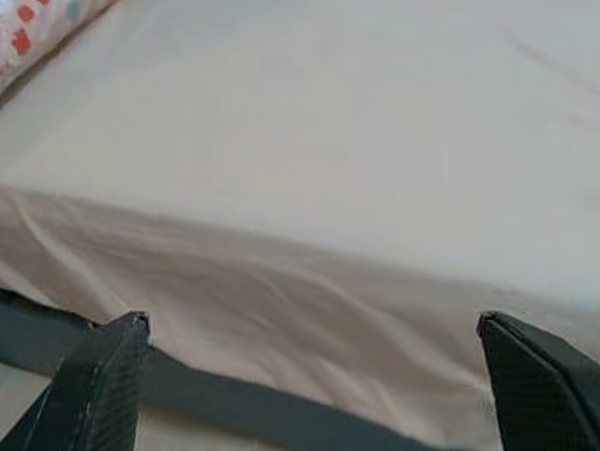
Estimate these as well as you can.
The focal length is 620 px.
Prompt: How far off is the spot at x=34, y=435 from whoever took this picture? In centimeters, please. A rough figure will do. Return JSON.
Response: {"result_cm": 7}

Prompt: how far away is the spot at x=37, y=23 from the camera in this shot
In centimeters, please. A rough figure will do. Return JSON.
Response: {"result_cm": 73}

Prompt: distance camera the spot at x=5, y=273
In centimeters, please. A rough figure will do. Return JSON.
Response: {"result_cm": 70}

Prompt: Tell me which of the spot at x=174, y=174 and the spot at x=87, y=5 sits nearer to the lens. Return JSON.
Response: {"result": "spot at x=174, y=174"}

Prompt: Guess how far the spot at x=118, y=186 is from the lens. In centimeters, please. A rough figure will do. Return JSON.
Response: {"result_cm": 61}

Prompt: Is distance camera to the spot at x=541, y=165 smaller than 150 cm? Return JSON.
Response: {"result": true}

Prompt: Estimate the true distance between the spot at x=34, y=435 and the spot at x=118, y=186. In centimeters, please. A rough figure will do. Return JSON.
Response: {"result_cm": 56}

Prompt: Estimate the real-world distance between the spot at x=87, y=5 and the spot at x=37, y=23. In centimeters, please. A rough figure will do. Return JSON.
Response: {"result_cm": 11}

